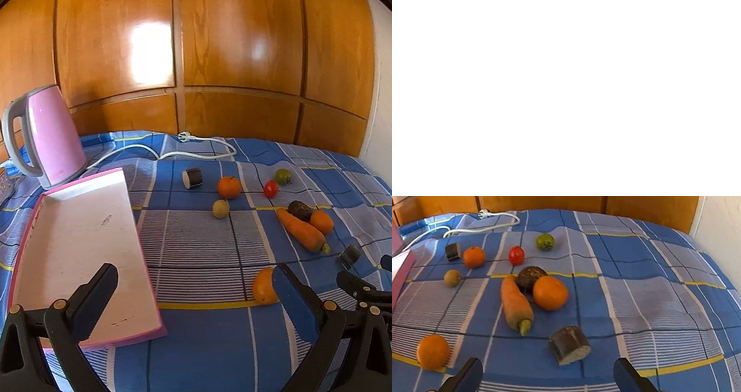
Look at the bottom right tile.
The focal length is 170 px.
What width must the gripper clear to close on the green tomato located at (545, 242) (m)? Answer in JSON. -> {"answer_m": 0.033}
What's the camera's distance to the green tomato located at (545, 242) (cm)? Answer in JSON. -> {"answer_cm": 27.3}
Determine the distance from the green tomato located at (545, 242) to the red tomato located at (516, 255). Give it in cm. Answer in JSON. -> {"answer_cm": 5.8}
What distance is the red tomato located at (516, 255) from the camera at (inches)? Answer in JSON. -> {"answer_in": 9.9}
